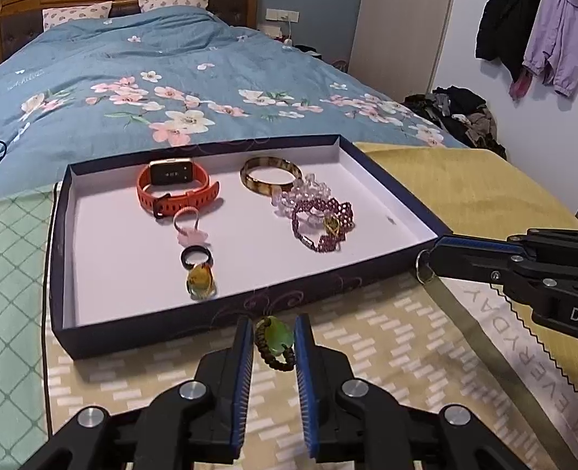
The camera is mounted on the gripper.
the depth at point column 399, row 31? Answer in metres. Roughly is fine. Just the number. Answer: 1.94
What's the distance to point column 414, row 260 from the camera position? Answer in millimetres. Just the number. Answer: 257
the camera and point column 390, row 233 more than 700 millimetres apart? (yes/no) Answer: No
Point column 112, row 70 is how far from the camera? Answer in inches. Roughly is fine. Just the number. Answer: 29
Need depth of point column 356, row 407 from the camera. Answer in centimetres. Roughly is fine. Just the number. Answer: 7
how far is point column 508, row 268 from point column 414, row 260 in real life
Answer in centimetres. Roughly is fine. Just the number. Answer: 12
